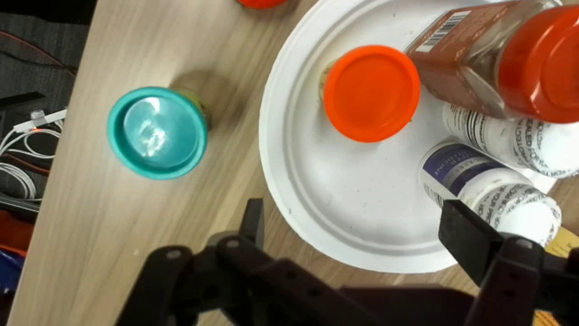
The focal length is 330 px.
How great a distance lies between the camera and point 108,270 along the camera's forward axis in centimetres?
26.8

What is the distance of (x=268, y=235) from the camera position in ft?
0.870

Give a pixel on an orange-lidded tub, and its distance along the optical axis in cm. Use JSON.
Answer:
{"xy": [369, 92], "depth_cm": 17.3}

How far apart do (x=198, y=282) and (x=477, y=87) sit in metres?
0.146

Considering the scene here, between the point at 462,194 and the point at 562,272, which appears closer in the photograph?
the point at 562,272

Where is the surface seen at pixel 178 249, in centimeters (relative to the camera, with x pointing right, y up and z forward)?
(-3.7, -2.8, 10.9)

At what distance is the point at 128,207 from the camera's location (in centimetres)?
24.9

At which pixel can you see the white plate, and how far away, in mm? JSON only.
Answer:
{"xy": [357, 195], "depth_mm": 254}

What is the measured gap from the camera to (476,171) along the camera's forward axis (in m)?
0.197

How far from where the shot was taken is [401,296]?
93 mm

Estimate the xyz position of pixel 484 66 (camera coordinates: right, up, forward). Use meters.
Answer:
(0.085, 0.043, 0.146)

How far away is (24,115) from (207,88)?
1437mm

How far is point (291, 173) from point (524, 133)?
0.436 feet

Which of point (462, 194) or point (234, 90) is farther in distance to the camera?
point (234, 90)

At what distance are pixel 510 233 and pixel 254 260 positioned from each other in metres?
0.146

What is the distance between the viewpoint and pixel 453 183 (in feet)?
0.672

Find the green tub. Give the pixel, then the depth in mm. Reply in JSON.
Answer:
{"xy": [158, 133], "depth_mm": 181}

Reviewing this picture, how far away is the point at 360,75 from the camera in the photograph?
0.555ft

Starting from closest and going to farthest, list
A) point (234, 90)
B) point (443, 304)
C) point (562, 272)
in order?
point (443, 304), point (562, 272), point (234, 90)

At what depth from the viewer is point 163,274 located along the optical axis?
0.098 metres
